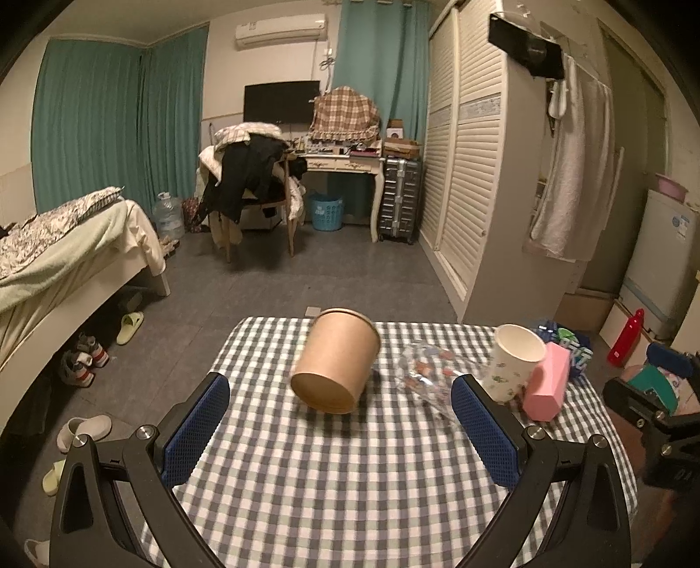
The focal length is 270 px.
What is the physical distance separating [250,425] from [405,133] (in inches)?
103.23

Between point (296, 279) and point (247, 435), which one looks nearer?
point (247, 435)

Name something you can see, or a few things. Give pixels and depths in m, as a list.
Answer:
- brown paper tub (336, 361): 0.259 m

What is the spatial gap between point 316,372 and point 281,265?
63.85 inches

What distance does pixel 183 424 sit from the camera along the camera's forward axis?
7.0 cm

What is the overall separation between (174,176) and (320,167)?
1965 mm

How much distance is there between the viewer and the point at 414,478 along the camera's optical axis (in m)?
0.215

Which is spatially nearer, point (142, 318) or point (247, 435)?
point (247, 435)

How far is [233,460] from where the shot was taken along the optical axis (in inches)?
8.69

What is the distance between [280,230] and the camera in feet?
7.726

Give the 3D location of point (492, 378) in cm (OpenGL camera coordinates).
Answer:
(18.9, -9.8, -28.8)

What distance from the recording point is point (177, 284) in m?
1.517

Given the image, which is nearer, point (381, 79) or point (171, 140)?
point (381, 79)

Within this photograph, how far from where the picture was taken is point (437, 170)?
183.1cm

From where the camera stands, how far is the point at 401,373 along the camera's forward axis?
335 millimetres

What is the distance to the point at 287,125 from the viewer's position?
2.149 meters

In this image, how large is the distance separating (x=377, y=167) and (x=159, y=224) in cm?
205.8

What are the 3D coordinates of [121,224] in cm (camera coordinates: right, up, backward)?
(-97.4, 33.2, -86.4)
